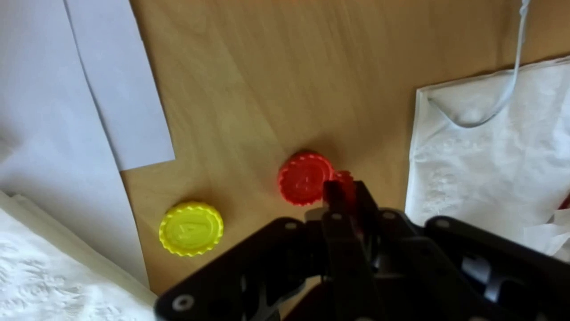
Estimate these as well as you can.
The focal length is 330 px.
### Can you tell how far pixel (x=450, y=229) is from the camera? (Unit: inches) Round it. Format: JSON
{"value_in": 5}

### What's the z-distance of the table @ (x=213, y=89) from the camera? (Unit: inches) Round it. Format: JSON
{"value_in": 6}

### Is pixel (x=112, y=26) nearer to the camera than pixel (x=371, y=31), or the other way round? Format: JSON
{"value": "pixel (x=112, y=26)"}

